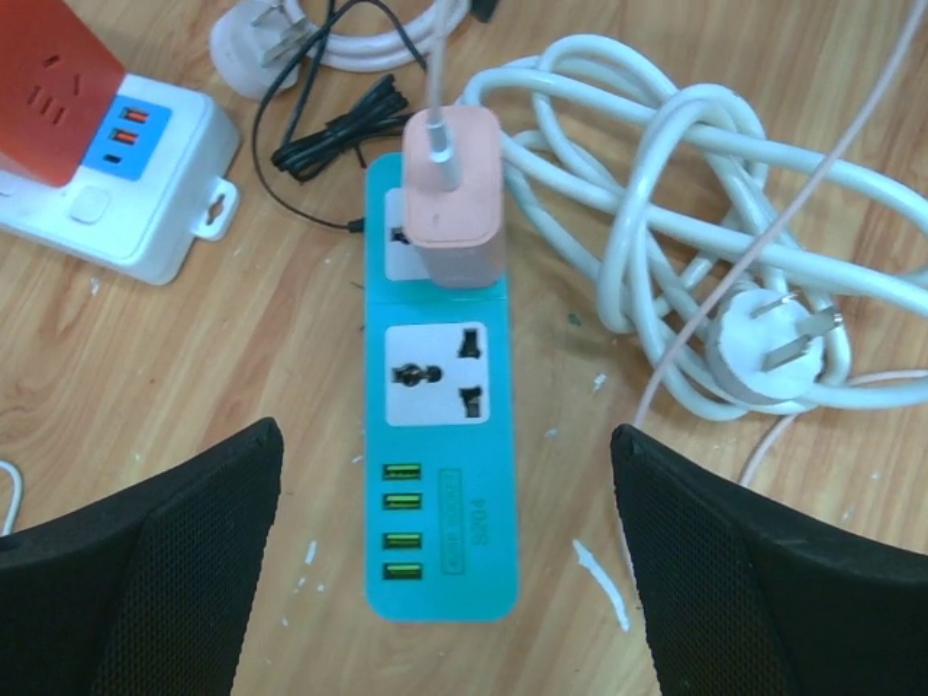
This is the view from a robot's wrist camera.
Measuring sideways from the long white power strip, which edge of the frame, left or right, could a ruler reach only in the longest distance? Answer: Right.
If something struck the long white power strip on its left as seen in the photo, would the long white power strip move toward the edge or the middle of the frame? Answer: The middle.
